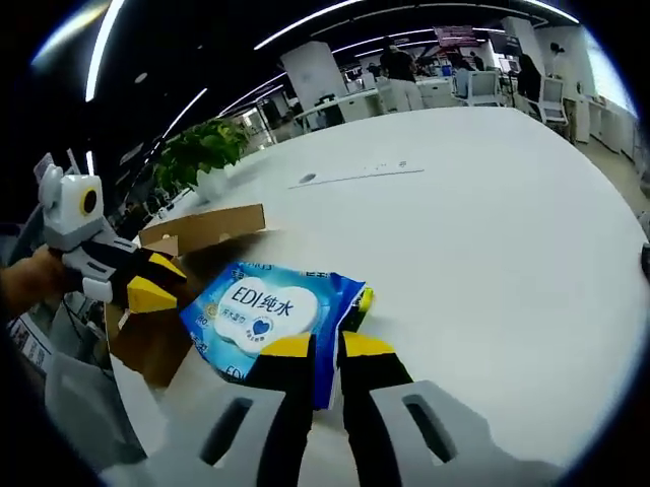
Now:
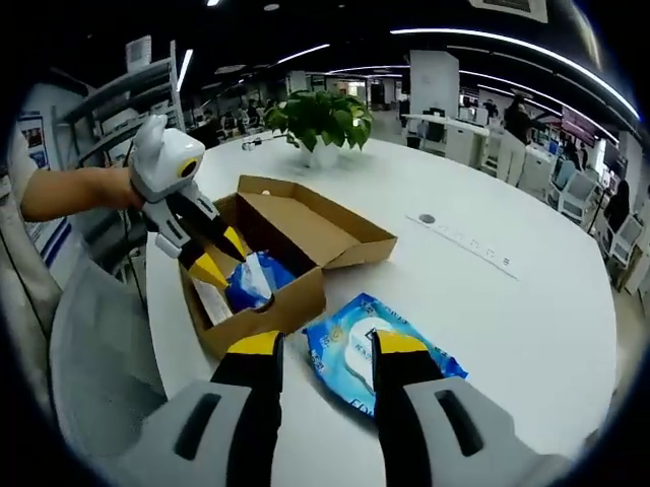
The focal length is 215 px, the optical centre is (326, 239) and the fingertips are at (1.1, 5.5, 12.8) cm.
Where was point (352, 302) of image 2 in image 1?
[221, 276]
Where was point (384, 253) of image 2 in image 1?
[255, 222]
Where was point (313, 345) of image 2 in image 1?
[190, 329]
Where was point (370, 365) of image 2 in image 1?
[237, 324]
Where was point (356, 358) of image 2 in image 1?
[224, 323]
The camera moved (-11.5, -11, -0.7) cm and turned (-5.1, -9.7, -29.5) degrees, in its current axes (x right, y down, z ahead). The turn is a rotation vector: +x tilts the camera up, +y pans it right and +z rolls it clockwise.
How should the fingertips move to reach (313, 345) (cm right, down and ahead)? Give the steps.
Match in image 1: (190, 329)
Lens distortion: too large to triangulate
Estimated depth ≈ 20.6 cm
Right of the camera ≈ -1.3 cm
Down from the camera ≈ 11.1 cm
Offset = (right, down, depth) - fingertips = (-1.3, 11.1, 20.6) - (1.1, 5.5, 12.8) = (-2.4, 5.6, 7.8) cm
Between the fingers? no
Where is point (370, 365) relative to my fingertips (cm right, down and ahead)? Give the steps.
Match in image 1: (237, 324)
Lens distortion: too large to triangulate
Estimated depth ≈ 18.7 cm
Right of the camera ≈ 4.5 cm
Down from the camera ≈ 12.8 cm
Offset = (right, down, depth) - fingertips = (4.5, 12.8, 18.7) - (1.1, 5.5, 12.8) = (3.4, 7.3, 5.9) cm
Between the fingers? no
